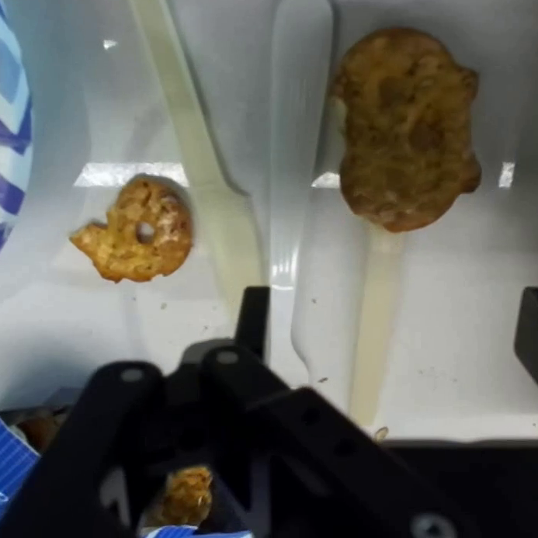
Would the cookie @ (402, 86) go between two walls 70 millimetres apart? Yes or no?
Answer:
yes
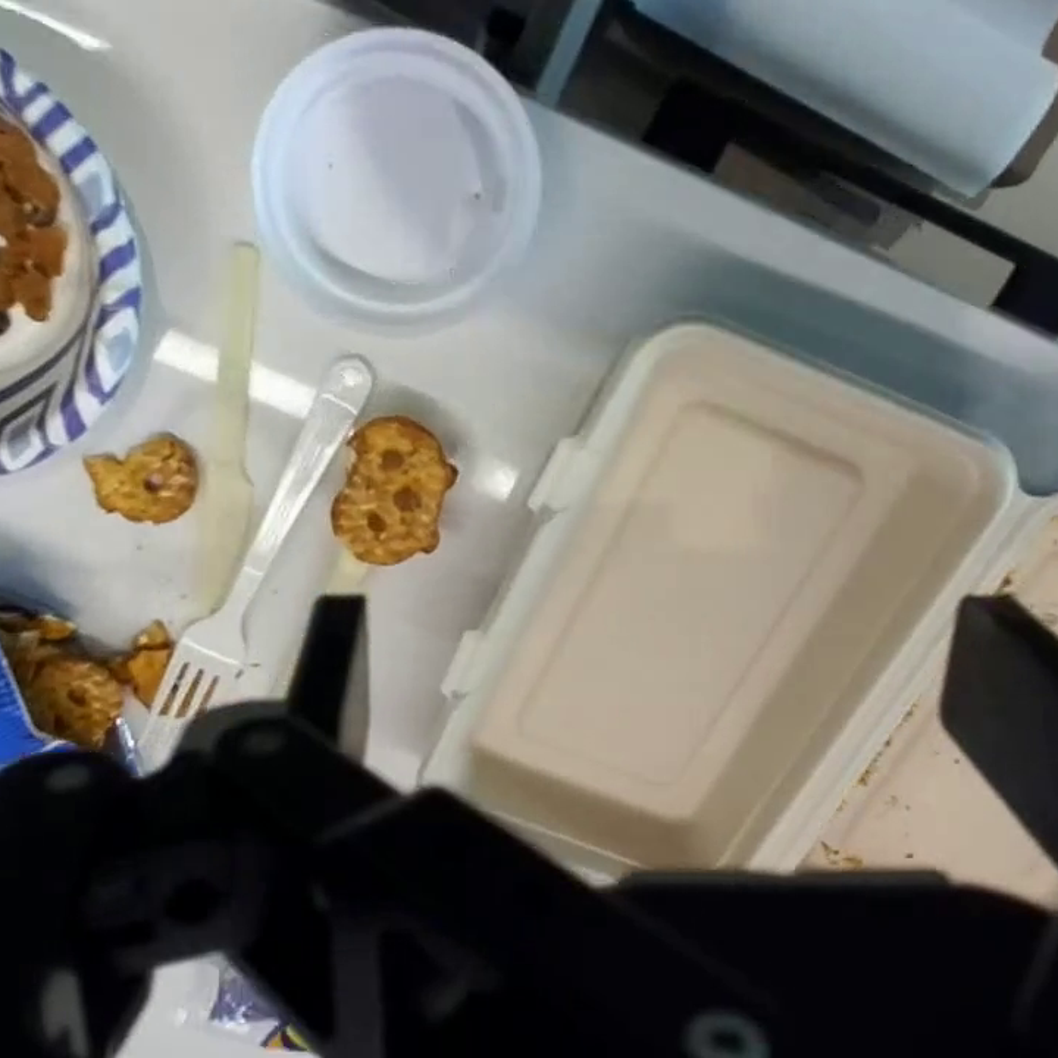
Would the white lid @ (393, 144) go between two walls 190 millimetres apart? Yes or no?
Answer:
yes
